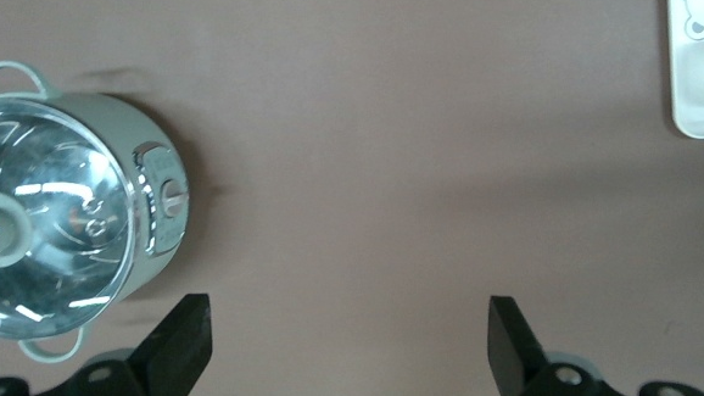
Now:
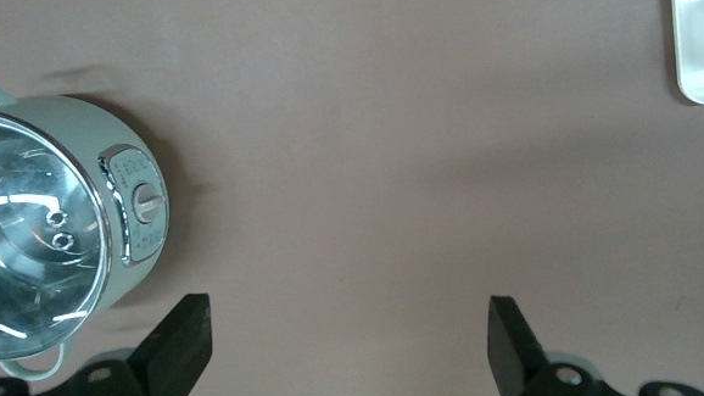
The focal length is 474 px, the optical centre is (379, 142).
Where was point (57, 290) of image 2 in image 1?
[80, 278]
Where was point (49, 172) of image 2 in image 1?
[82, 164]
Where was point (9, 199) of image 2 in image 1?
[42, 187]
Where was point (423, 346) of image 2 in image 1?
[422, 355]
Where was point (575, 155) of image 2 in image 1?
[575, 179]
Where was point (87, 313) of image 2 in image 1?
[110, 299]
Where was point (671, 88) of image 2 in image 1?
[667, 122]
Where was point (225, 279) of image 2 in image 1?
[236, 279]
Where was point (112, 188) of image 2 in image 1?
[144, 181]
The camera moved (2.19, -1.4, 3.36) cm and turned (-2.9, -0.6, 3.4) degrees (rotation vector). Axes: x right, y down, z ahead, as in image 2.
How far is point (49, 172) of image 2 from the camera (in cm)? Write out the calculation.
In image 1: (82, 164)
Lens distortion: small
With the camera's turn undone = (82, 164) rotated by (2.9, 0.6, -3.4) degrees = (91, 157)
Shift in x = 91 - 49 = 42 px
Pixels from centre = 91 - 379 = -288 px
Depth = (focal length × move right - pixels from centre × move ahead) / shift = (474 × 2.19 - (-288) × 3.36) / 42 = (1038.06 - (-967.68)) / 42 = 2005.74 / 42 = 47.8 cm
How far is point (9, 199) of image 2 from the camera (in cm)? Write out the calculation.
In image 1: (42, 187)
Lens distortion: small
With the camera's turn undone = (42, 187) rotated by (2.9, 0.6, -3.4) degrees = (53, 182)
Shift in x = 53 - 9 = 44 px
Pixels from centre = 53 - 379 = -326 px
Depth = (focal length × move right - pixels from centre × move ahead) / shift = (474 × 2.19 - (-326) × 3.36) / 44 = (1038.06 - (-1095.36)) / 44 = 2133.42 / 44 = 48.5 cm
